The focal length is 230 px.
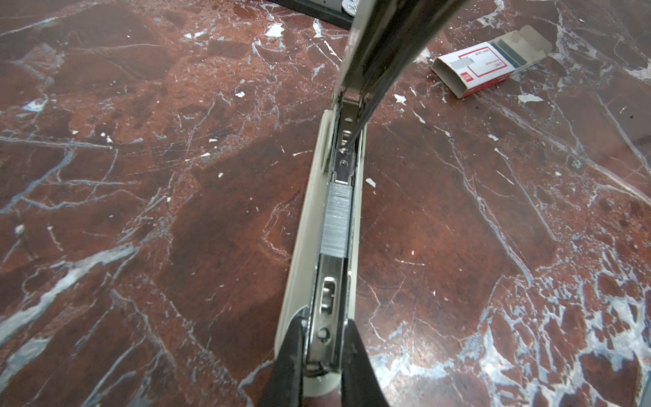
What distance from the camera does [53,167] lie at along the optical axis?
0.130 metres

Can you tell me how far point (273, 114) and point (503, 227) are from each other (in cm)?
17.6

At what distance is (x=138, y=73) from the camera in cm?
16.4

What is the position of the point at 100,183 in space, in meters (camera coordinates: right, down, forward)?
(-0.128, -0.010, 0.130)

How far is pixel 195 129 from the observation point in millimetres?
153

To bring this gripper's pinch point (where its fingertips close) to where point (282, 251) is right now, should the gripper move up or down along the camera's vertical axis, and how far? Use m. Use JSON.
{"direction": "up", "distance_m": 0.025}

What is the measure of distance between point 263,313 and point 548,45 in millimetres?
347

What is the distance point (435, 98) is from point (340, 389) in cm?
20.9

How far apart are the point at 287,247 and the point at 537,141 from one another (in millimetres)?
223

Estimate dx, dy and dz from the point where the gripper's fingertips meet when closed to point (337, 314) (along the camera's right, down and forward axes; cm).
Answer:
(0.6, -1.0, -0.6)

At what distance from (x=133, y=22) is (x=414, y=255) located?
270mm

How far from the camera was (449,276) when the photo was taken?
0.449 ft

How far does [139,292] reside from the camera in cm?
11.2

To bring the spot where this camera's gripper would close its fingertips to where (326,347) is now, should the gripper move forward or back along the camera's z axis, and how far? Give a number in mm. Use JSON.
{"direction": "back", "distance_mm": 17}

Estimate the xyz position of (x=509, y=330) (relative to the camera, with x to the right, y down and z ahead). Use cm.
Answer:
(10.5, 6.8, 12.9)

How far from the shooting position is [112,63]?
0.165 metres

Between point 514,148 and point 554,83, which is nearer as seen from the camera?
point 514,148

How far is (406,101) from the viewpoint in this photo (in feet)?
0.624

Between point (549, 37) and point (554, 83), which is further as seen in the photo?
point (549, 37)

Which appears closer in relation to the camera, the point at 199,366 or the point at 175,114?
the point at 199,366

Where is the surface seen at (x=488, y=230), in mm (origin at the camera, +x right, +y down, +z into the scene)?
(110, 18, 152)

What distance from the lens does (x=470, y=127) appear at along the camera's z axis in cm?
18.9

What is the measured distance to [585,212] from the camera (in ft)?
0.557

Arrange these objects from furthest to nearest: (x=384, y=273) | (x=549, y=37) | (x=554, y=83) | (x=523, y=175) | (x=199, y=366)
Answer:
(x=549, y=37) > (x=554, y=83) > (x=523, y=175) > (x=384, y=273) > (x=199, y=366)

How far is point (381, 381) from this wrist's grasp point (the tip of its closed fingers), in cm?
4.6

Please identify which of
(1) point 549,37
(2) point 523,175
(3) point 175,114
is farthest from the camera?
(1) point 549,37

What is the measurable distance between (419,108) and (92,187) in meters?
0.228
